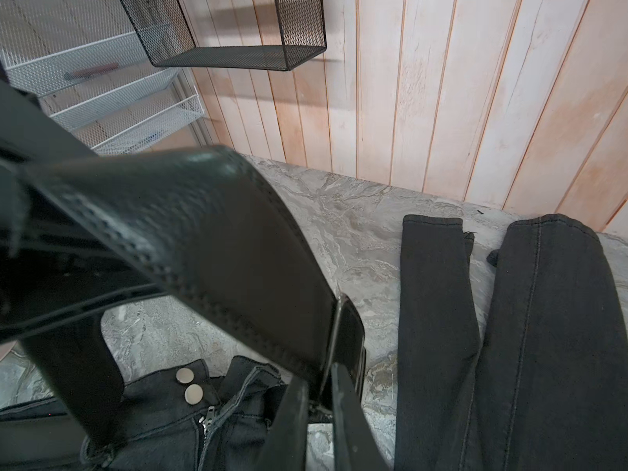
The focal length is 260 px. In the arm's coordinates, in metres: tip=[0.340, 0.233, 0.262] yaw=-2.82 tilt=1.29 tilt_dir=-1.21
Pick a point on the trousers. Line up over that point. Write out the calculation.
Trousers: pixel (524, 398)
Where the gripper would land: (324, 382)
Gap right in the picture: about 0.177 m
Gap up in the picture: about 0.058 m (measured in the arm's xy plane; from this camera angle, the point appears below the landing spot)
Picture right, in the arm's axes = (cos(yaw), sin(yaw)) = (cos(-2.82), sin(-2.82)) = (-0.949, -0.316)
Picture up, in the arm's axes = (-sin(yaw), cos(yaw)) = (0.316, -0.949)
Move = gap right * picture right + gap up * picture up = 0.177 * (-0.949, -0.316) + 0.058 * (0.316, -0.949) = (-0.150, -0.111) m
New position = tip + move = (0.340, 0.233) + (-0.150, -0.111) = (0.190, 0.122) m
Length of the move = sqrt((-0.150)^2 + (-0.111)^2) = 0.187 m
Lined up to begin with (within 0.02 m)? 0.187 >= 0.02, so no
